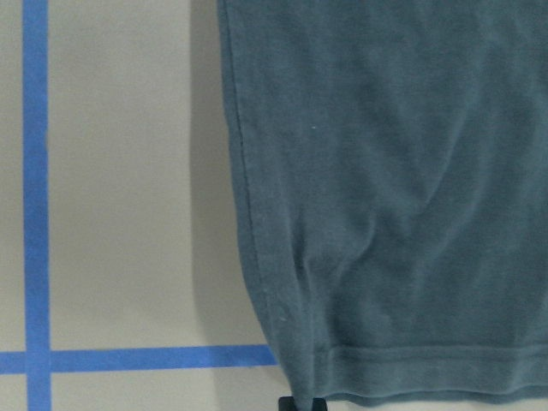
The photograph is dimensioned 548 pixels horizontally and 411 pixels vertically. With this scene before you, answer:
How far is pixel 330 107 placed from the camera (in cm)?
17.8

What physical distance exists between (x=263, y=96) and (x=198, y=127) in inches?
1.23

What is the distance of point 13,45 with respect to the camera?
0.537ft

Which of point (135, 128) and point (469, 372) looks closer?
point (135, 128)

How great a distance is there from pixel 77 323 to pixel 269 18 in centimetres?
15.7

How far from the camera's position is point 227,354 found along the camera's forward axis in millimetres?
181

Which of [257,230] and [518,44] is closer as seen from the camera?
[257,230]

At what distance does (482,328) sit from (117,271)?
0.17 meters

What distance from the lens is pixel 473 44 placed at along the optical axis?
18.3cm

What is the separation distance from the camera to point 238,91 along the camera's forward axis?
16.7cm

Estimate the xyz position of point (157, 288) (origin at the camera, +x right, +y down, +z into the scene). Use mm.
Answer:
(-52, 36, 176)

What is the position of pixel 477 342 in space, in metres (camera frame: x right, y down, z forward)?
(0.098, 0.065, 0.192)

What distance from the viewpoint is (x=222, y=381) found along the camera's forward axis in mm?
182

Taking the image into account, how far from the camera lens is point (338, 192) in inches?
7.06

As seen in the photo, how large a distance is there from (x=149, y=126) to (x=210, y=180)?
3.5 centimetres

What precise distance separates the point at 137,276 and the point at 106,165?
0.164 ft

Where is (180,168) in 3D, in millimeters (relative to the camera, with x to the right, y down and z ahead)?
(-41, -17, 174)

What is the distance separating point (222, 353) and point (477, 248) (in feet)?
0.42

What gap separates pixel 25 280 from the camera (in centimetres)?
17.0

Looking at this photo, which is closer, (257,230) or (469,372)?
(257,230)

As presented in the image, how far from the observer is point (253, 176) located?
0.536 feet
